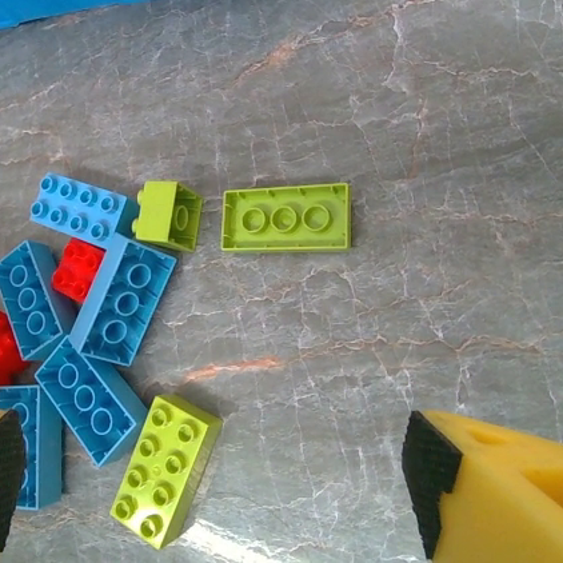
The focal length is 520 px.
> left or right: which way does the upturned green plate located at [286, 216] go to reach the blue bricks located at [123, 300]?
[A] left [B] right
[A] left
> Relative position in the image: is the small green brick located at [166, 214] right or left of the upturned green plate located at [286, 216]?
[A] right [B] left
[B] left
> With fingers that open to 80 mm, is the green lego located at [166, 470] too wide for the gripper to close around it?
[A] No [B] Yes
[A] No
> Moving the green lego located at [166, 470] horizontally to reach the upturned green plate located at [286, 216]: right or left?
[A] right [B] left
[A] right
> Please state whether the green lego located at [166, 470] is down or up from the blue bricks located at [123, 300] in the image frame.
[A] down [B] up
[A] down
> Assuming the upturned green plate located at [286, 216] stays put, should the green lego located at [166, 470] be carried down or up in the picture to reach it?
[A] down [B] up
[B] up
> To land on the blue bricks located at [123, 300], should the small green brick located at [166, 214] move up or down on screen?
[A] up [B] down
[B] down
